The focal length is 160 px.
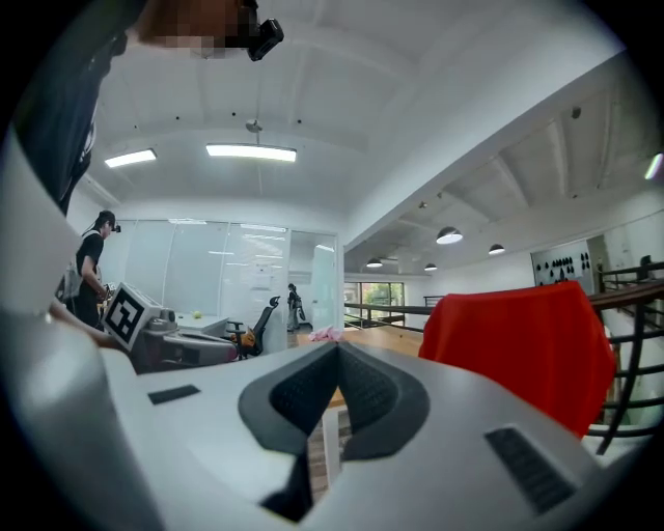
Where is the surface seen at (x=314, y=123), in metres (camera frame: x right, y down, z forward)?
(-0.372, -2.329, 2.071)

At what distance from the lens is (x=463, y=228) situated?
4.99m

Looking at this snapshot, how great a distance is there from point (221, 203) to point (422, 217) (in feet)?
18.11

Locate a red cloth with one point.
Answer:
(519, 347)

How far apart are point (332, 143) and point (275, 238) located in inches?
79.22

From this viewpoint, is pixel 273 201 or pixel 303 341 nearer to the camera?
pixel 303 341

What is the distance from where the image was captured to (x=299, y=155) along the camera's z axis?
8.645ft

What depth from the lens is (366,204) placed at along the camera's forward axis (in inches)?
99.82

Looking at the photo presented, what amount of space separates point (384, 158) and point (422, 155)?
0.87 metres

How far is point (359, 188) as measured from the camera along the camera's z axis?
2867 mm

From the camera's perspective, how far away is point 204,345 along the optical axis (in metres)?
0.17

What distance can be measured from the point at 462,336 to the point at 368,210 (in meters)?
2.45

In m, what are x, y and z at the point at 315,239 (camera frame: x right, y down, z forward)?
(-0.446, -0.520, 3.224)

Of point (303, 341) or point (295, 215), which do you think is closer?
point (303, 341)

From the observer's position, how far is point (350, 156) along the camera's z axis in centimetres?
267.9

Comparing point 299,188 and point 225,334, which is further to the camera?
point 299,188

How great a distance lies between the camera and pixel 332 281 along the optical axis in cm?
307.9

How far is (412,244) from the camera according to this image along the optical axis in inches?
247.13
